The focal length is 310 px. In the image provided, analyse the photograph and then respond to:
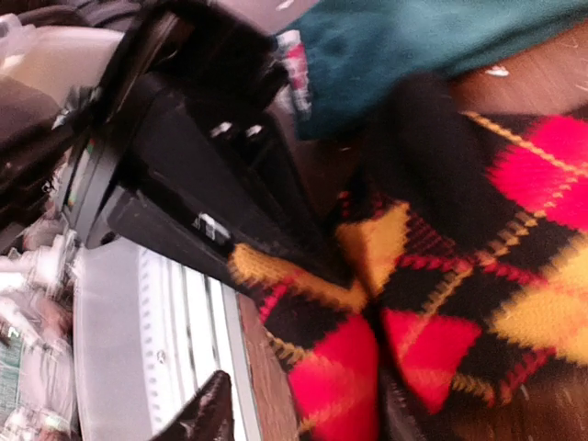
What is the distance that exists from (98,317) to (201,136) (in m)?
0.391

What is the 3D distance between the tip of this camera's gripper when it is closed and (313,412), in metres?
0.021

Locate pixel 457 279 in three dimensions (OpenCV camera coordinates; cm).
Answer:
(4.2, 1.6, 7.4)

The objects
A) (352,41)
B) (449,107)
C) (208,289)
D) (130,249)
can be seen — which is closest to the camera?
(449,107)

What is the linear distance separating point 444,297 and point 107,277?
387 mm

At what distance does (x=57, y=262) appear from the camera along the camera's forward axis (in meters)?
0.678

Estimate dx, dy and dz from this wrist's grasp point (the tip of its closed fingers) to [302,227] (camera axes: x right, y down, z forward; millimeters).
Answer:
(0, -52, 14)

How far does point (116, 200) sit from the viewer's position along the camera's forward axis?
88 millimetres

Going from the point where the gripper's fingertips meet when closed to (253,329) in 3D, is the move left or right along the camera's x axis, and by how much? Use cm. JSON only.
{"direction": "left", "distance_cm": 2.4}

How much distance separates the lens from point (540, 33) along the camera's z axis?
2.91 inches

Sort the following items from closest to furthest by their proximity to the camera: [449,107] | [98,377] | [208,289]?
[449,107], [208,289], [98,377]

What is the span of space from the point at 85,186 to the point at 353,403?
109 mm

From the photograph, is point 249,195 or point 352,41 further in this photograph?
point 352,41

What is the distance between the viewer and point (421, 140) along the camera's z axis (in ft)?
0.260

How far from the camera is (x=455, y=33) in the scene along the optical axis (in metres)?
0.088

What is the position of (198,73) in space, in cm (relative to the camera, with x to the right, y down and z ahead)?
(-3.4, -4.9, 9.5)

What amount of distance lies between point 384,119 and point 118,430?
0.391 metres

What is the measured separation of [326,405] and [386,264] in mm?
44

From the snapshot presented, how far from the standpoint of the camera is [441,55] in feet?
0.298

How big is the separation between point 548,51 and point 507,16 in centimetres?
2.0

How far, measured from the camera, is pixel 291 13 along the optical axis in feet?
0.619

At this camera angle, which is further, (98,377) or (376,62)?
(98,377)

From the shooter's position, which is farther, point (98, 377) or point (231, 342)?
point (98, 377)

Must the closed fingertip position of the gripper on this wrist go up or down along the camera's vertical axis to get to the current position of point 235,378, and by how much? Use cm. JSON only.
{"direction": "down", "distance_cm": 3.0}

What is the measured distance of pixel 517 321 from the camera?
0.060 metres

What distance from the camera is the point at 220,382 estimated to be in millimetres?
83

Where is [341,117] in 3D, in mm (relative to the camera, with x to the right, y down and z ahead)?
(17, -41, 122)
